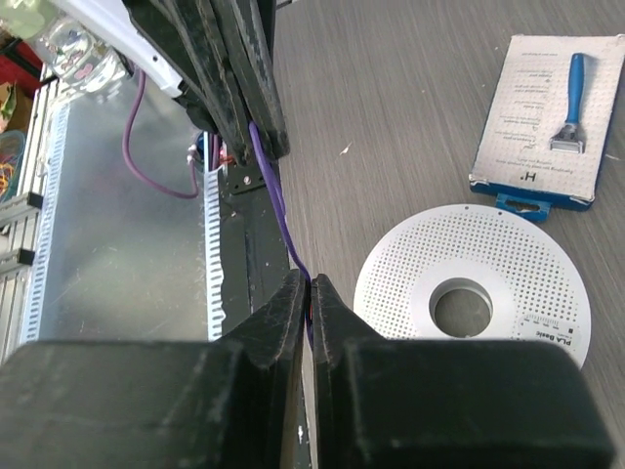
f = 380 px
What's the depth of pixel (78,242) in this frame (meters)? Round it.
0.66 meters.
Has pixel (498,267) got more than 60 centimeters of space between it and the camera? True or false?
False.
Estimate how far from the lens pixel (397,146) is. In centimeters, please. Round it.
49 centimeters.
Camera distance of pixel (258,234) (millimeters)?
527 millimeters.
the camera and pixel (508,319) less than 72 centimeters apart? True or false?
True.
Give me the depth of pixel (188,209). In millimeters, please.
590 millimeters.
